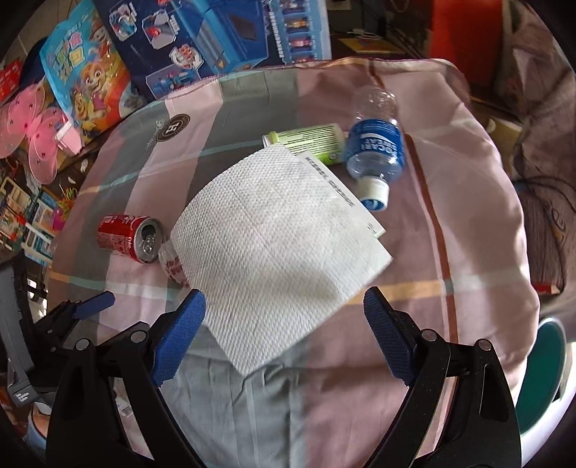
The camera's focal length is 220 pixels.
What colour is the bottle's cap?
White
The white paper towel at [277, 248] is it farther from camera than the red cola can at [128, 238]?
no
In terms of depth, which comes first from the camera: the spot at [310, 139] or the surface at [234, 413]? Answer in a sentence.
In the comparison between the spot at [310, 139] and the surface at [234, 413], the closer to the camera is the surface at [234, 413].
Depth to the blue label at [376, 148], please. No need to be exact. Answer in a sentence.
The blue label at [376, 148] lies at roughly 19 cm from the camera.
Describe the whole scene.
A black gripper with blue fingertips reaches over a bed or cushion covered in striped pink and grey fabric. A white cloth or paper sheet lies in the middle, with a red can, a green can-like container and a clear bottle around it. Colourful boxes or books and other clutter surround the edges.
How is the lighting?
The fabric and objects in the middle are evenly and clearly lit, while some of the edges are darker.
